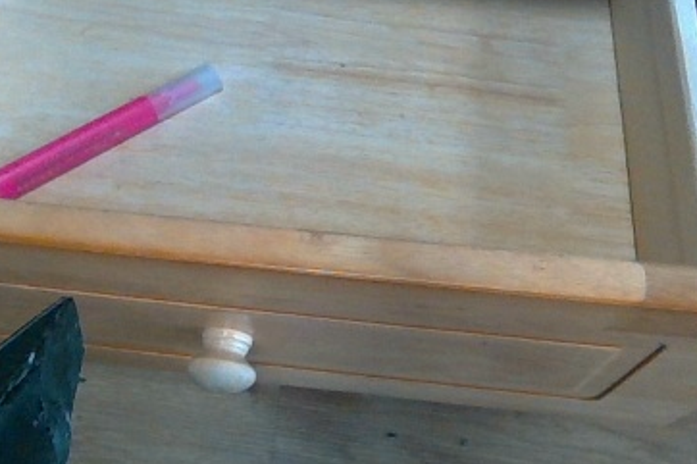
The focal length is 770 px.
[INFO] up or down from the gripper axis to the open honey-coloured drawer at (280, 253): Down.
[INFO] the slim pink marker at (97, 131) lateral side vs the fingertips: Left.
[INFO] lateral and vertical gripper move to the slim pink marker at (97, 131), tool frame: 4.4 inches left, 4.0 inches down.
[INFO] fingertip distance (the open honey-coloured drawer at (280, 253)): 4.6 inches.
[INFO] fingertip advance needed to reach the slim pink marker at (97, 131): 9.2 inches.
